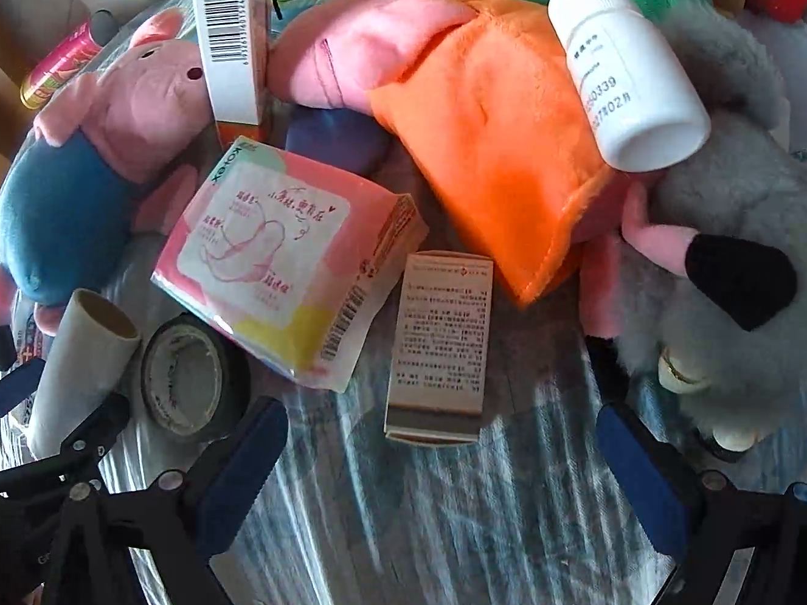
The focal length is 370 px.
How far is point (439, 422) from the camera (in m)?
0.11
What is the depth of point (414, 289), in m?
0.12
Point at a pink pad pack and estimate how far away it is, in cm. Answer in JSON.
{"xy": [286, 260], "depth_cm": 10.9}
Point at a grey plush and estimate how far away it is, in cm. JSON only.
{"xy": [743, 177], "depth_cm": 7.1}
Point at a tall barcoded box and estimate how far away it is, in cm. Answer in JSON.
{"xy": [230, 11], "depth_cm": 8.7}
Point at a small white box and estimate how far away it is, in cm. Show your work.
Pixel: (442, 345)
Endpoints: (431, 444), (447, 252)
Apparent size = √((447 − 431)² + (444 − 252)²) = 193 px
True size ≈ 6.2 cm
Depth = focal length × true size ÷ apparent size = 370 × 6.2 ÷ 193 = 11.9 cm
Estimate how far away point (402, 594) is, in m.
0.11
